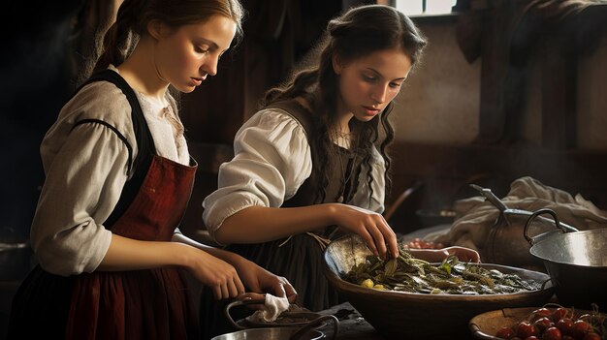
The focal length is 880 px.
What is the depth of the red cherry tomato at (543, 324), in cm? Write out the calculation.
Edge pixels: (535, 328), (550, 319)
Actual size ≈ 3.6 cm
Size in pixels = √((550 − 535)² + (328 − 319)²) = 17 px
Distance = focal length × actual size / size in pixels = 880 × 3.6 / 17 = 186.4 cm
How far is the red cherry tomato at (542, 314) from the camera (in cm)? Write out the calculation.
Edge pixels: (531, 316), (551, 312)
Actual size ≈ 4.5 cm
Size in pixels = √((551 − 531)² + (316 − 312)²) = 20 px
Distance = focal length × actual size / size in pixels = 880 × 4.5 / 20 = 198.0 cm
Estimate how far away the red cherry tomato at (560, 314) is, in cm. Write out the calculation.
Edge pixels: (550, 317), (569, 311)
Actual size ≈ 4.3 cm
Size in pixels = √((569 − 550)² + (317 − 311)²) = 20 px
Distance = focal length × actual size / size in pixels = 880 × 4.3 / 20 = 189.2 cm
